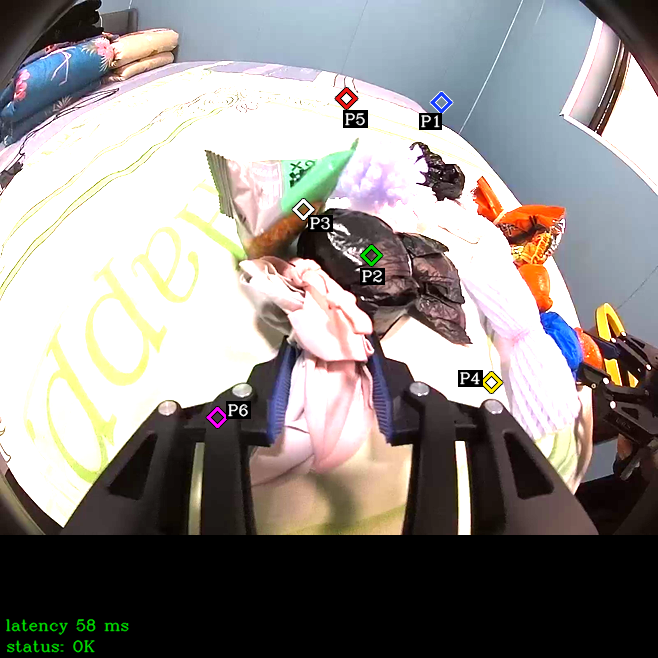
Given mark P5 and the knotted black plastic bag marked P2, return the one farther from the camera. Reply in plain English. Mark P5, it's more distant.
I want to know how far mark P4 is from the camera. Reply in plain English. About 135 mm from the camera.
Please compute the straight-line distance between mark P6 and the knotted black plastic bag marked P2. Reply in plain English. Straight line: 89 mm.
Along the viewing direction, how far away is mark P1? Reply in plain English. I'd estimate 1200 mm.
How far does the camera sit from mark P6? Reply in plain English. Close to 61 mm.
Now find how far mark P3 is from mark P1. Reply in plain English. Looks like 1711 mm.
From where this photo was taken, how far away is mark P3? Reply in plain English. Roughly 109 mm.
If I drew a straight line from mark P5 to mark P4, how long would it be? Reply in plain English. It's about 609 mm.
